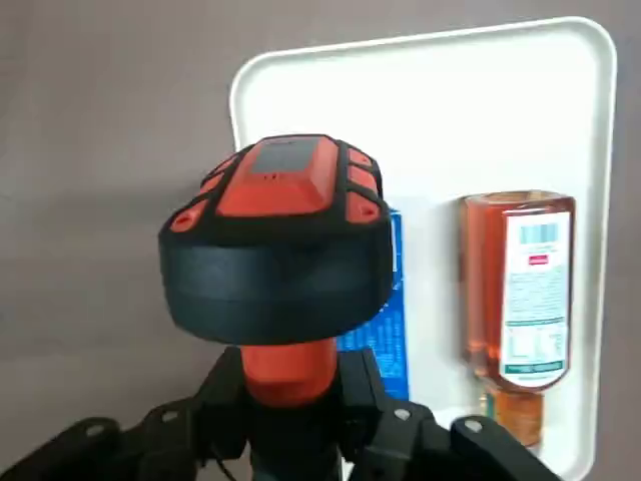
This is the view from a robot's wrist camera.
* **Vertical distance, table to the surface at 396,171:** 0 inches
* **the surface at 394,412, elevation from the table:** 8 inches
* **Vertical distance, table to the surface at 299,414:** 8 inches
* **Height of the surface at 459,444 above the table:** 8 inches
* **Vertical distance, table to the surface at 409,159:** 0 inches
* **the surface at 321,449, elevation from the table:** 8 inches
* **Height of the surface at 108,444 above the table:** 9 inches
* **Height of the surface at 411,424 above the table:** 8 inches
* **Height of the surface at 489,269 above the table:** 2 inches
